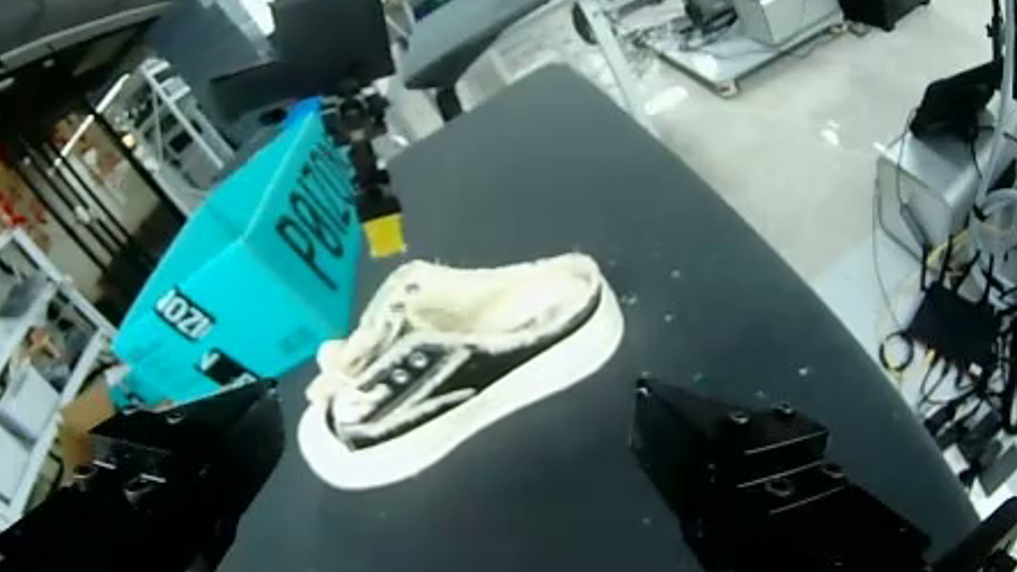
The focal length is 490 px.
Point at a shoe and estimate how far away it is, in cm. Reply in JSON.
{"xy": [453, 350], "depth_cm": 27.1}
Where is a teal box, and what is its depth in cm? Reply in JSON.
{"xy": [249, 288], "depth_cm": 45.9}
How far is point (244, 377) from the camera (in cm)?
52.0
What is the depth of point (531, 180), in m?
0.54
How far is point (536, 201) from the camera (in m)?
0.50
